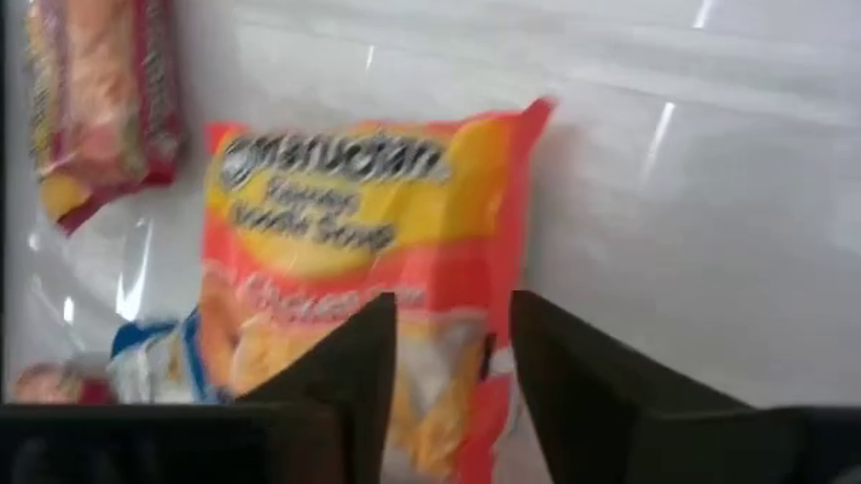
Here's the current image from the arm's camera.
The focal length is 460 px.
how far to strafe and how far to raise or lower to aim at the packet @ (107,128)
Answer in cm. A rough figure will do. Digits only. Count left and up as positive.
(15, 3)

